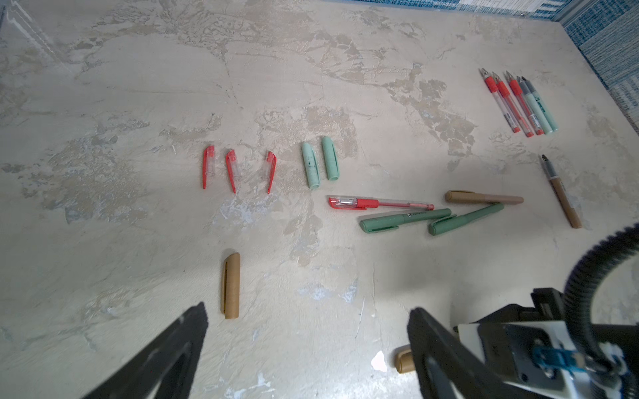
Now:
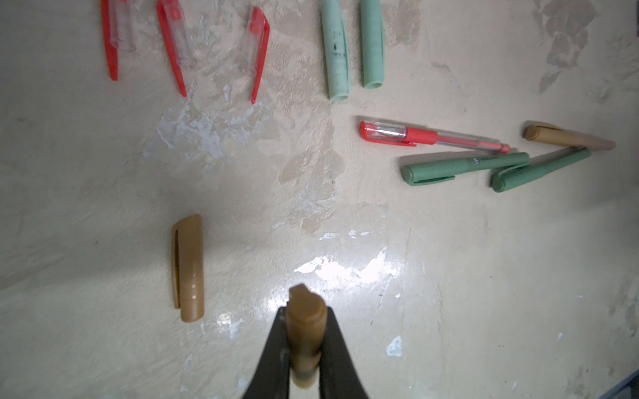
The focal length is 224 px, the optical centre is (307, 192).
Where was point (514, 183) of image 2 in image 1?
[442, 228]
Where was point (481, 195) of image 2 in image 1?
[423, 238]
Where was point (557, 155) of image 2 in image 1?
[476, 209]
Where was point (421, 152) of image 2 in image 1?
[372, 213]
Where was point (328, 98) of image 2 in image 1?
[309, 187]
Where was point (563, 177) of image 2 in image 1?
[489, 224]
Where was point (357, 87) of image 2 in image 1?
[325, 180]
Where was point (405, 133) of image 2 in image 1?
[356, 202]
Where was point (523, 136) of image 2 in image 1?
[445, 199]
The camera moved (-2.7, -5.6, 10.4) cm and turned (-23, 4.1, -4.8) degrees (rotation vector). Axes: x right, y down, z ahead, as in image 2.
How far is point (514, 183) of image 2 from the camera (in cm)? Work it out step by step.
Same point in image 1: (442, 228)
Lens distortion: small
With the camera's turn undone = (442, 228) rotated by (23, -4.1, 4.8) degrees = (422, 148)
Parallax in x = 422 − 514 = -92 px
Pixels from centre = 422 − 307 = 115 px
Depth = (focal length × move right − pixels from centre × move ahead) / parallax = (224 × (-2.7) − 115 × 10.4) / (-92) = (-604.8 − 1196) / (-92) = -1800.8 / (-92) = 19.6 cm
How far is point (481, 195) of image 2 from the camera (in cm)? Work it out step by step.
Same point in image 1: (423, 238)
Lens distortion: small
With the camera's turn undone = (423, 238) rotated by (23, -4.1, 4.8) degrees = (402, 156)
Parallax in x = 402 − 481 = -79 px
Pixels from centre = 402 − 307 = 95 px
Depth = (focal length × move right − pixels from centre × move ahead) / parallax = (224 × (-2.7) − 95 × 10.4) / (-79) = (-604.8 − 988) / (-79) = -1592.8 / (-79) = 20.2 cm
